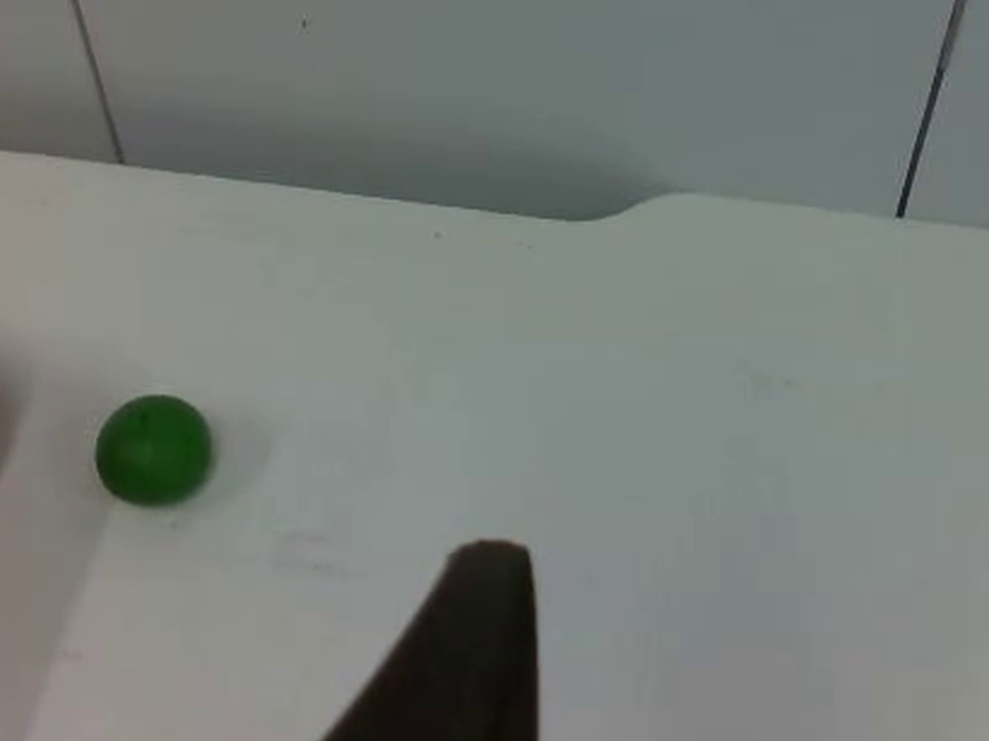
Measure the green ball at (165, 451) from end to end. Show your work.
Real size: about 4.4 cm
Endpoints: (95, 451), (212, 451)
Apparent size = 212 - 95 = 117 px
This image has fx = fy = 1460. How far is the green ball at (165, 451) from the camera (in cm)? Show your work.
Depth = focal length * real size / apparent size = 1460 * 4.4 / 117 = 54.9 cm
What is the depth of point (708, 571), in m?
0.589
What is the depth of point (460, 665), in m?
0.092
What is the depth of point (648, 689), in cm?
55.3
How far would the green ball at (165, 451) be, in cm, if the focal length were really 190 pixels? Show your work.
Depth = focal length * real size / apparent size = 190 * 4.4 / 117 = 7.1 cm
